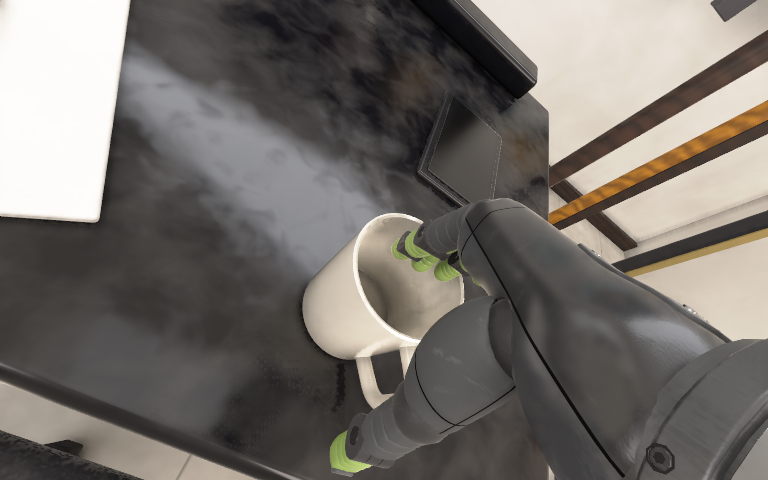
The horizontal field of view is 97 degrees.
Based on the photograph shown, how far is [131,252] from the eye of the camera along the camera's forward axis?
22.3 centimetres

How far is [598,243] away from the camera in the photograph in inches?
96.14

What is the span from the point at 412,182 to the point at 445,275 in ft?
0.655

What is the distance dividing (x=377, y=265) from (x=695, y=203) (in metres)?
2.776

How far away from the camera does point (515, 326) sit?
0.283 feet

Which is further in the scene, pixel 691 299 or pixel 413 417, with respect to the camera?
pixel 691 299

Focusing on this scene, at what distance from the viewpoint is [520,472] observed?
0.317 m

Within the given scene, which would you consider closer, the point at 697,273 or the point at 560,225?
the point at 560,225

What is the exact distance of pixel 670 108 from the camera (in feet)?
2.591

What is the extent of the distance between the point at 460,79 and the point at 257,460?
0.584m

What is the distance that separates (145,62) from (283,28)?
0.166m

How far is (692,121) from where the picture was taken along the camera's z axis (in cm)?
185.6

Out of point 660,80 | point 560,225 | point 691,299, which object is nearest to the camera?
point 560,225

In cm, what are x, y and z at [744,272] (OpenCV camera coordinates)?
(200.7, 18.1, 191.4)

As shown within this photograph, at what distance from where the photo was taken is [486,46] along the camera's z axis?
24.00 inches

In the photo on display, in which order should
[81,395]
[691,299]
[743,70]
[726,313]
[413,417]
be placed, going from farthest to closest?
[691,299] → [726,313] → [743,70] → [81,395] → [413,417]

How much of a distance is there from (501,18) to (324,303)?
2032mm

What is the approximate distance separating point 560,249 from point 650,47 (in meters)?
2.213

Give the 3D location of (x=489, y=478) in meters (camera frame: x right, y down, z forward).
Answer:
(0.091, 0.206, 0.297)

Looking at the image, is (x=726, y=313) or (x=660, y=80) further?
(x=726, y=313)

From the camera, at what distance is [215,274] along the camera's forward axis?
0.245 m

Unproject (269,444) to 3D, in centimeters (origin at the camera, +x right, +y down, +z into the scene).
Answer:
(-7.4, 13.1, 22.1)

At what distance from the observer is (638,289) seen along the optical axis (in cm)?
7.8
